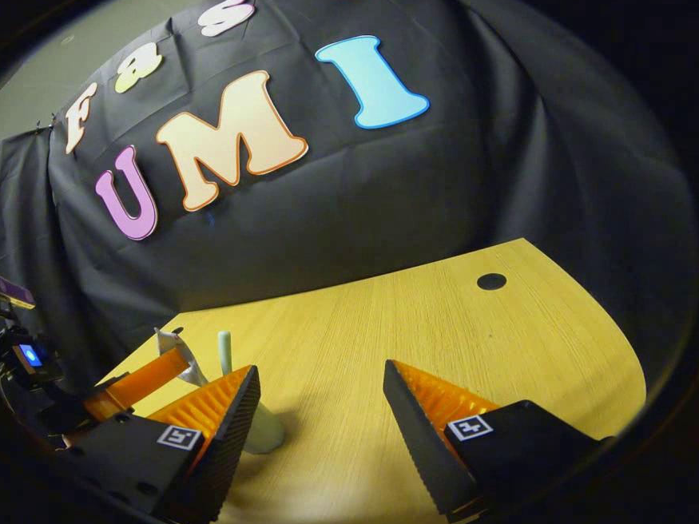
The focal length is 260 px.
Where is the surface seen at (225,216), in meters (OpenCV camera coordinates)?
(-0.307, -0.132, 0.585)

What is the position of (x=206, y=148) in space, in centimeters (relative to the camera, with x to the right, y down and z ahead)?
(-34.3, -32.2, 50.8)

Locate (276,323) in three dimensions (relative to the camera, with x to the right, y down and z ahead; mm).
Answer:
(-155, 153, 530)

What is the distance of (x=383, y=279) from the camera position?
568 millimetres

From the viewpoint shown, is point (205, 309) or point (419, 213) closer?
point (419, 213)

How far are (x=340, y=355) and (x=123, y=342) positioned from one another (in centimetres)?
114.7

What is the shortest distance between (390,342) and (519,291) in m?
0.227

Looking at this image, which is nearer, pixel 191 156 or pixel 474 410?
pixel 474 410

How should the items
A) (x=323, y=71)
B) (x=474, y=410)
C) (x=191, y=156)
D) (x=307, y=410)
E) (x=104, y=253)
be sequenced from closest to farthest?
(x=474, y=410)
(x=307, y=410)
(x=323, y=71)
(x=191, y=156)
(x=104, y=253)

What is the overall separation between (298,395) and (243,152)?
57.1cm

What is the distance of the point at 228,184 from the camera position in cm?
55.1

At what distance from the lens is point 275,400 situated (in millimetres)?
306

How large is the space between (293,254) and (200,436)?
573 millimetres

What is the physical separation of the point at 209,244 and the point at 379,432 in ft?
2.074

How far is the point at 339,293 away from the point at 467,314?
0.995ft

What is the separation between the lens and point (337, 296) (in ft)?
1.856

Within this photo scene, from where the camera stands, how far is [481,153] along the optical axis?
1.525 feet

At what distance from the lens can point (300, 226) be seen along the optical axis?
1.913 ft

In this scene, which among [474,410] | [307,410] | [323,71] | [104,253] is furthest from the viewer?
[104,253]

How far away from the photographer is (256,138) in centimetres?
50.1

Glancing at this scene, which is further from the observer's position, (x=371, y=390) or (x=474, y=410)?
(x=371, y=390)

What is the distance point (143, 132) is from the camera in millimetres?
476

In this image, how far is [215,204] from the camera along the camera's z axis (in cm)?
57.3
